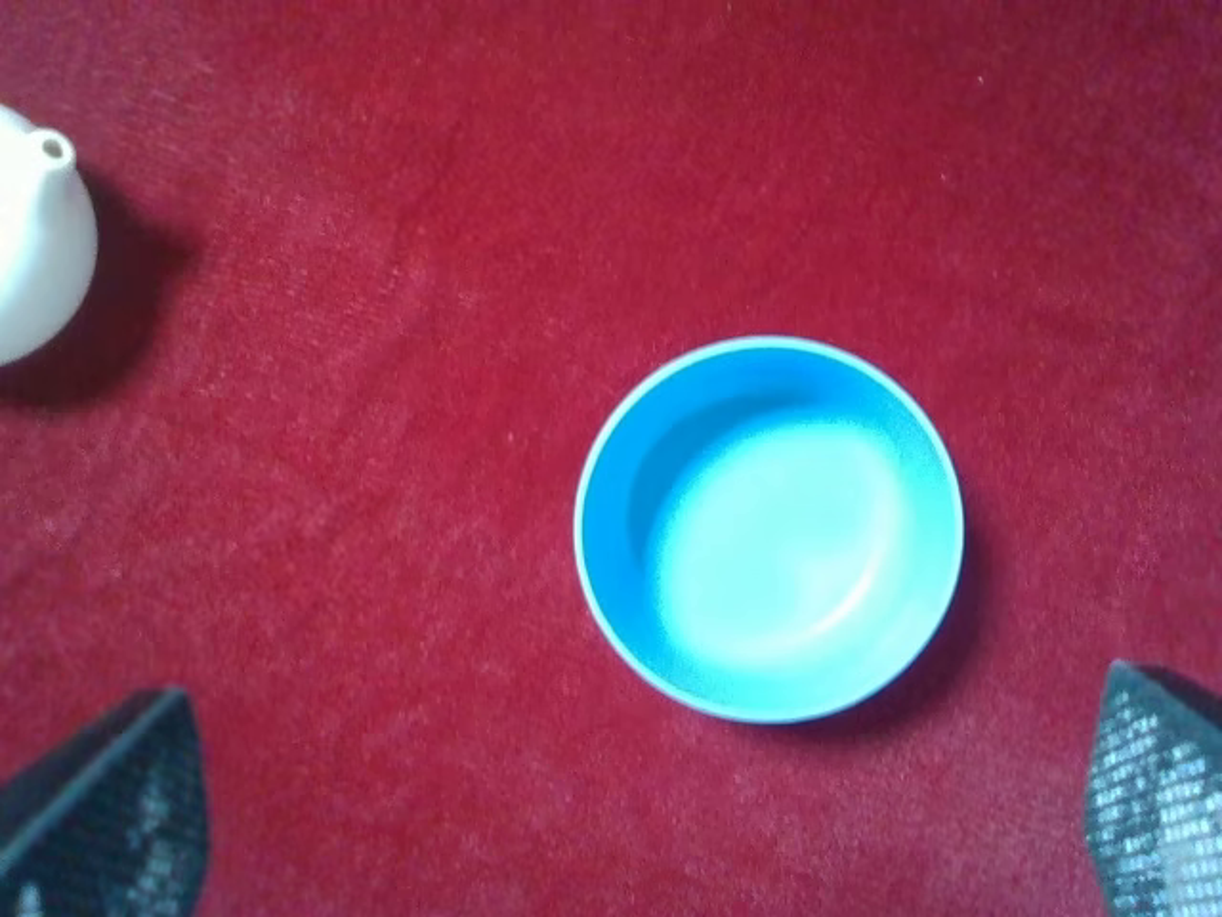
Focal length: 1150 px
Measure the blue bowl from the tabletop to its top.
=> 0.052 m.
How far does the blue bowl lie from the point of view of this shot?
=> 0.391 m.
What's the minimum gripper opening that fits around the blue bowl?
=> 0.115 m.
